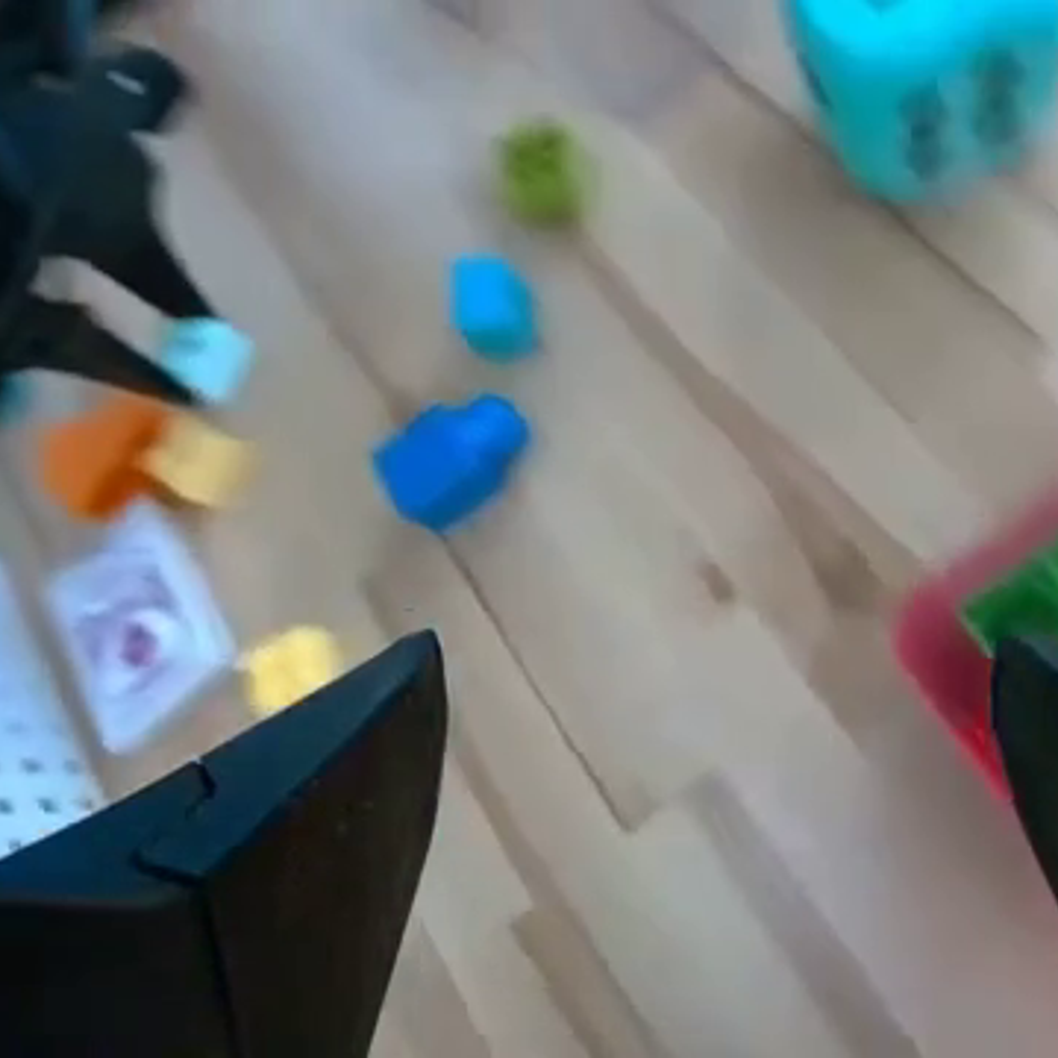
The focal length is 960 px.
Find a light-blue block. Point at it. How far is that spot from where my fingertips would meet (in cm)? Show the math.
Where the fingertips would meet: pixel (743, 688), depth ≈ 10.9 cm
Light-blue block: pixel (933, 72), depth ≈ 30.9 cm
Forward = object depth − fingertip depth = 30.9 − 10.9 = 20.0 cm
Right of the fingertips ≈ 8.1 cm
Down from the fingertips ≈ -16.6 cm
Straight-line distance = √(forward² + right² + down²) = √(20.0² + 8.1² + (-16.6)²) = 27.2 cm
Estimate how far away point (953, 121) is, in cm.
33.5
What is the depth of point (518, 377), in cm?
41.6
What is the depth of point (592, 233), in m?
0.42
